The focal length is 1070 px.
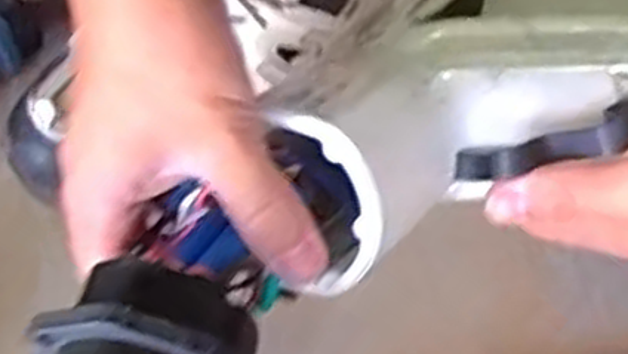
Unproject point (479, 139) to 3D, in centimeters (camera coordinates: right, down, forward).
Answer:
(6.4, -1.5, 42.3)

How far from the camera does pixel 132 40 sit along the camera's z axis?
0.347 meters

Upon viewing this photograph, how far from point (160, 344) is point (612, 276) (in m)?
0.289

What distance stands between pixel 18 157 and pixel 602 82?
27.2cm

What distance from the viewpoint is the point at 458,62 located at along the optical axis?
436 millimetres

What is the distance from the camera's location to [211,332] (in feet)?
1.062

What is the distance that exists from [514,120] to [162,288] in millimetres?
166

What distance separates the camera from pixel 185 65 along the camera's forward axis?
35.0 centimetres

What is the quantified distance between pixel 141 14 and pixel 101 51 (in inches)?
0.76

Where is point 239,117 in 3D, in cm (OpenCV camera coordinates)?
(-2.5, -2.0, 35.6)

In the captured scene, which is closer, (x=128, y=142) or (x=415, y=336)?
(x=128, y=142)

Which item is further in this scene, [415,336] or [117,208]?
[415,336]

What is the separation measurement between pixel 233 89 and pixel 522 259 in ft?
0.770

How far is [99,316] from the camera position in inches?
12.52

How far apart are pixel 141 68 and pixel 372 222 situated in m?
0.098

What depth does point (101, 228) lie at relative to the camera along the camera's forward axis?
374mm

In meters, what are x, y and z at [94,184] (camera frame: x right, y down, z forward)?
(-0.077, 0.003, 0.367)

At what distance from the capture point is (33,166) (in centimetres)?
51.3

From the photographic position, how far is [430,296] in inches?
20.90

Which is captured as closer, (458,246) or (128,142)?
(128,142)

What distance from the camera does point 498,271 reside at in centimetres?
53.7
